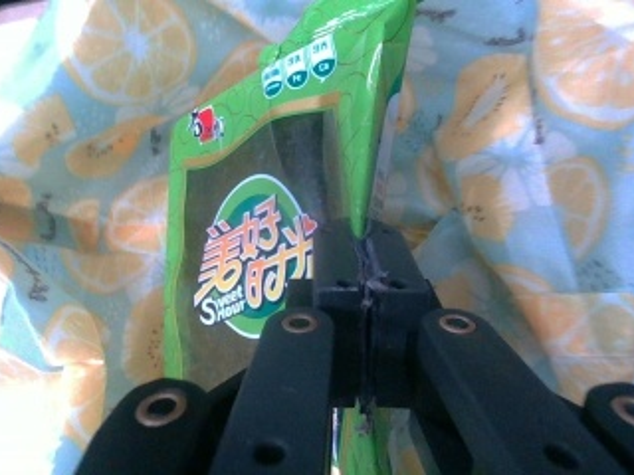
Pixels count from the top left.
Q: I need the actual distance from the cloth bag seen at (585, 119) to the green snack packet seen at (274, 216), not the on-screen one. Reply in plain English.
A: Best guess: 94 millimetres.
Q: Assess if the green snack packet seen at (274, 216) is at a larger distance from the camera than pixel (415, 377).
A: yes
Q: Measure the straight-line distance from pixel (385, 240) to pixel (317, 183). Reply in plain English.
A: Around 30 millimetres, point to point.
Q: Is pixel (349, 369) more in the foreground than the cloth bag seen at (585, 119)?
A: yes
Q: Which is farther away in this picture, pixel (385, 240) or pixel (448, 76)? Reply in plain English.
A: Pixel (448, 76) is the more distant one.
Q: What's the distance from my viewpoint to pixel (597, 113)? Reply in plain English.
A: It's roughly 118 millimetres from the lens.
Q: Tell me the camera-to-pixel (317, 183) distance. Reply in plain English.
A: Maybe 118 millimetres.
